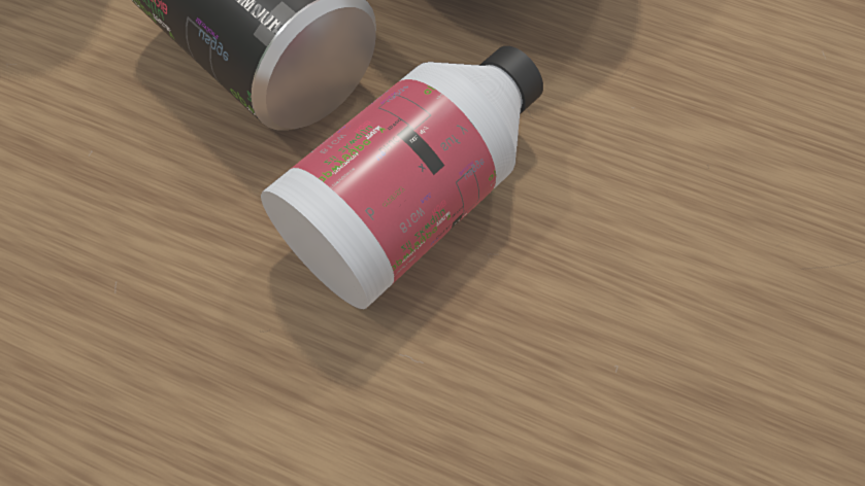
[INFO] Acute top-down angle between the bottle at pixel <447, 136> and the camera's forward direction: 41 degrees
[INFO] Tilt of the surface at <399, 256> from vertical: 17 degrees
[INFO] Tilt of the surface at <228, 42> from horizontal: 53 degrees
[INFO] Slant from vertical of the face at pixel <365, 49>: 0 degrees
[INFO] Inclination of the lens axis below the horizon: 64 degrees
